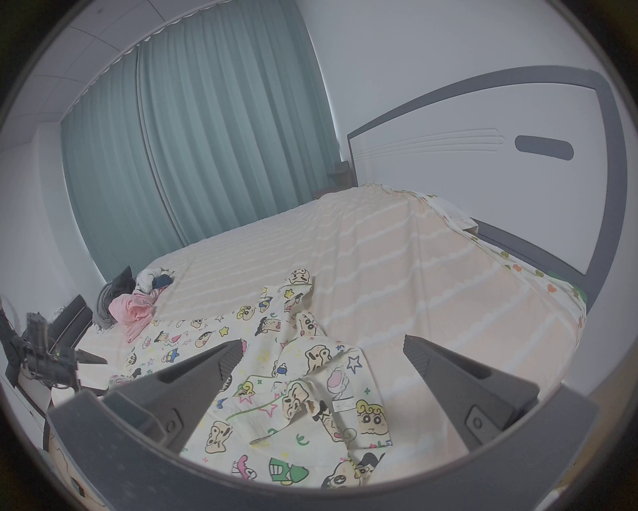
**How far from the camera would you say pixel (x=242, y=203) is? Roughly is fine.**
148 centimetres

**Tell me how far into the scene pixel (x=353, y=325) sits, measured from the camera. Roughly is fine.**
27 centimetres

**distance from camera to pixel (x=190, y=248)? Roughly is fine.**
117 centimetres

